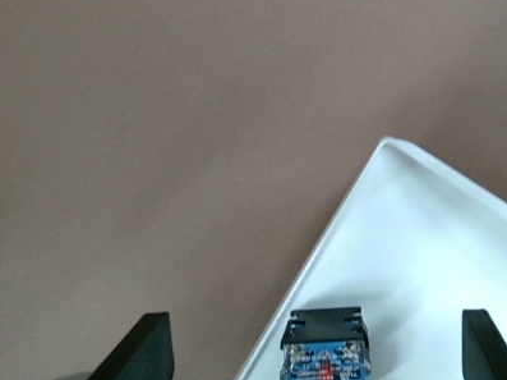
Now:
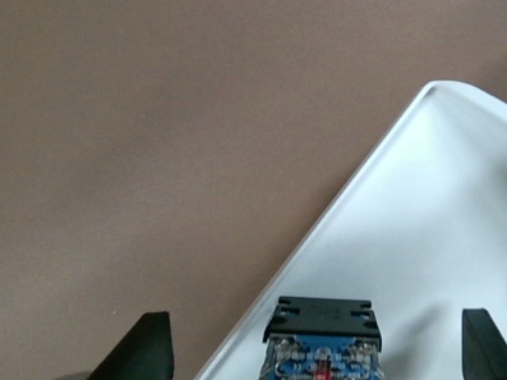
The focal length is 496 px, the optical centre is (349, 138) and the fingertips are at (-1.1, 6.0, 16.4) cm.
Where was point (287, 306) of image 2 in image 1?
[296, 319]
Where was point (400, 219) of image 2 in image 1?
[377, 241]
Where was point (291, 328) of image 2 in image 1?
[299, 339]
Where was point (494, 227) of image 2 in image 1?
[455, 239]
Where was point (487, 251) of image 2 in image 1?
[452, 258]
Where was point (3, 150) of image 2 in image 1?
[60, 205]
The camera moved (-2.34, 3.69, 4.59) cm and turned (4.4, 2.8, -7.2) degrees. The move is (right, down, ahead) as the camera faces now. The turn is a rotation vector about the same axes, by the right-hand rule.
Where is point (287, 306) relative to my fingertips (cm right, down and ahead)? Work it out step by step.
In image 1: (296, 319)
Lens distortion: small
With the camera's turn undone = (296, 319) rotated by (-4.4, -2.8, 7.2) degrees = (244, 355)
Parallax in y = 355 - 306 = 49 px
Pixels from centre = 355 - 138 = 217 px
Depth = (focal length × move down - pixels from centre × move ahead) / parallax = (496 × 3.69 - 217 × 4.59) / 49 = (1830.24 - 996.03) / 49 = 834.21 / 49 = 17.0 cm
Right of the camera = (x - centre x) × depth / focal length = (287 - 349) × 17.0 / 496 = -2.1 cm
Down from the camera = (y - centre y) × depth / focal length = (306 - 138) × 17.0 / 496 = 5.8 cm
From the fingertips = (right, down, depth) - fingertips = (-2.1, 5.8, 17.0) - (-1.1, 6.0, 16.4) = (-1.0, -0.2, 0.6) cm
Between the fingers? maybe
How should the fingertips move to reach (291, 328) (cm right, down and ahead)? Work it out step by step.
In image 1: (299, 339)
Lens distortion: small
With the camera's turn undone = (299, 339) rotated by (-4.4, -2.8, 7.2) degrees = (244, 377)
Parallax in y = 377 - 328 = 49 px
Pixels from centre = 377 - 138 = 239 px
Depth = (focal length × move down - pixels from centre × move ahead) / parallax = (496 × 3.69 - 239 × 4.59) / 49 = (1830.24 - 1097.01) / 49 = 733.23 / 49 = 15.0 cm
Right of the camera = (x - centre x) × depth / focal length = (291 - 349) × 15.0 / 496 = -1.8 cm
Down from the camera = (y - centre y) × depth / focal length = (328 - 138) × 15.0 / 496 = 5.7 cm
From the fingertips = (right, down, depth) - fingertips = (-1.8, 5.7, 15.0) - (-1.1, 6.0, 16.4) = (-0.7, -0.3, -1.4) cm
Between the fingers? yes
